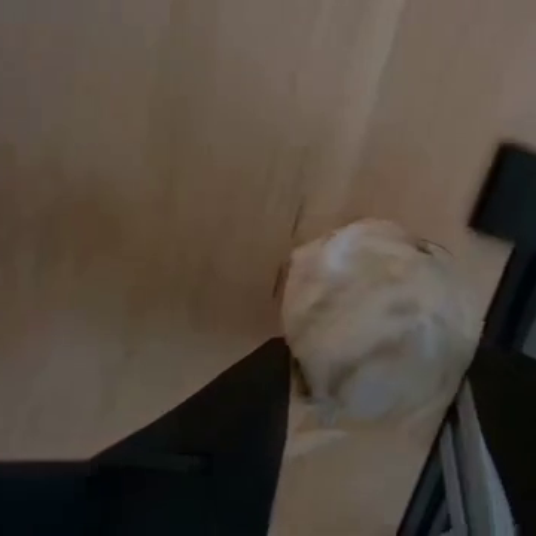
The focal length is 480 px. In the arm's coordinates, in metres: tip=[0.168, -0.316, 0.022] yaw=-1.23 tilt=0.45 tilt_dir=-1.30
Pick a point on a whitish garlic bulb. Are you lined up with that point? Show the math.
Whitish garlic bulb: at (372, 322)
Spot straight below the gripper: (384, 357)
Offset right in the image ≈ -0.007 m
Offset up in the image ≈ 0.014 m
Image right, in the arm's axes = (cos(yaw), sin(yaw)) = (cos(-1.23), sin(-1.23)) = (0.334, -0.942)
Image up, in the arm's axes = (-sin(yaw), cos(yaw)) = (0.942, 0.334)
Move = offset right × image right + offset up × image up = -0.007 × (0.334, -0.942) + 0.014 × (0.942, 0.334) = (0.011, 0.011) m
Goal = tip + move = (0.168, -0.316) + (0.011, 0.011) = (0.179, -0.305) m
Length of the move = √(0.011² + 0.011²) = 0.016 m
Lined up (within 0.02 m)? 0.016 < 0.02, so yes
